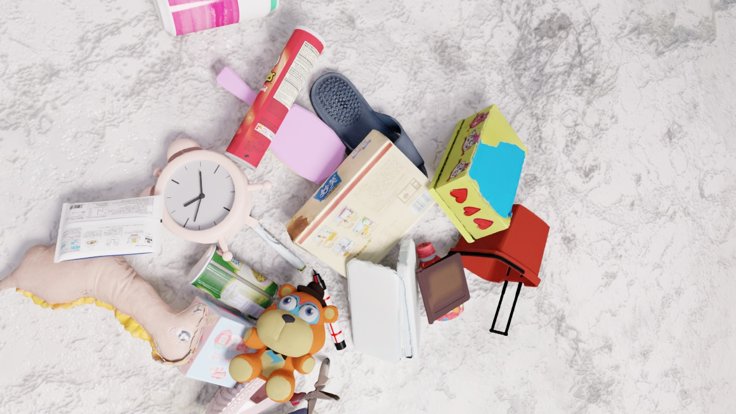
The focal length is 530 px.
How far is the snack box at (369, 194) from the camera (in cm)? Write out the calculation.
Edges: (407, 156), (315, 257)
Real size across the line of sight ≈ 21.4 cm
Size in the image = √((407 - 315)² + (257 - 156)²) = 137 px
Depth = focal length · real size / size in the image = 530 · 21.4 / 137 = 82.8 cm
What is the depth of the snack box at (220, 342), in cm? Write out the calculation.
Edges: (224, 307), (204, 382)
Real size across the line of sight ≈ 11.4 cm
Size in the image = √((224 - 204)² + (382 - 307)²) = 78 px
Depth = focal length · real size / size in the image = 530 · 11.4 / 78 = 77.5 cm
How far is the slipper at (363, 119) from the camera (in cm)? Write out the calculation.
Edges: (315, 81), (427, 177)
Real size across the line of sight ≈ 24.1 cm
Size in the image = √((427 - 315)² + (177 - 81)²) = 148 px
Depth = focal length · real size / size in the image = 530 · 24.1 / 148 = 86.3 cm
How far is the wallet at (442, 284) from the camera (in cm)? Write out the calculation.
Edges: (458, 253), (429, 324)
Real size across the line of sight ≈ 12.7 cm
Size in the image = √((458 - 429)² + (324 - 253)²) = 77 px
Depth = focal length · real size / size in the image = 530 · 12.7 / 77 = 87.4 cm
